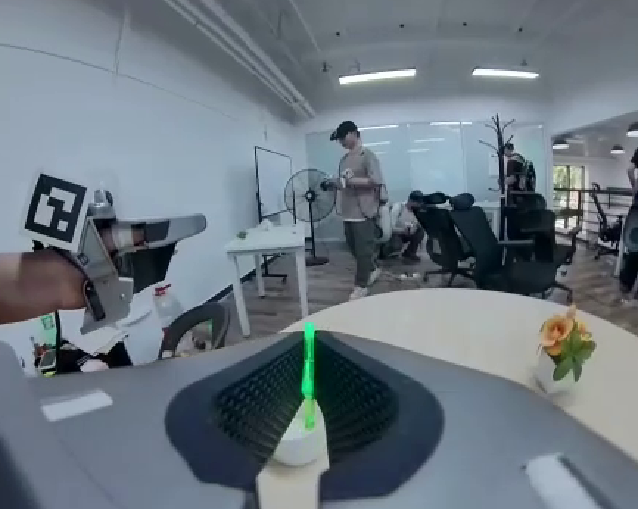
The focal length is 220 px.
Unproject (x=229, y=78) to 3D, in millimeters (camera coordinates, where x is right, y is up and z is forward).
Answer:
(-1198, 2288, 2263)

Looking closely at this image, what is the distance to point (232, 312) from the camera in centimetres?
221.3

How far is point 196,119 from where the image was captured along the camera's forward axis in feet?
6.189

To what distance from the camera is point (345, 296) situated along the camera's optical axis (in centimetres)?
239.1

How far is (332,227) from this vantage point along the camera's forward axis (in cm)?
485.4

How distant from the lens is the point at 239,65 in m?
2.395

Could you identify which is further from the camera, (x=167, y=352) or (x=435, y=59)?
(x=435, y=59)

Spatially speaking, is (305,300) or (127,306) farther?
(305,300)

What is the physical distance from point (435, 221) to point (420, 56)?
358.4 cm

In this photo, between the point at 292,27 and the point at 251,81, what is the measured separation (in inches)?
42.77

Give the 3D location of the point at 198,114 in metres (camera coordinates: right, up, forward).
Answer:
(-1.293, 1.459, 1.892)

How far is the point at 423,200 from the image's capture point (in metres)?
2.046

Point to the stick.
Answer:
(308, 367)

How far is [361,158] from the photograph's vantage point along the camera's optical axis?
6.295 feet

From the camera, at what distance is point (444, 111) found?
3.567 m

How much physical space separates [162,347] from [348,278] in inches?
86.78

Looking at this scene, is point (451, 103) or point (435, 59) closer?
point (435, 59)

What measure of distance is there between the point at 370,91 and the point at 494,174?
3.102 m
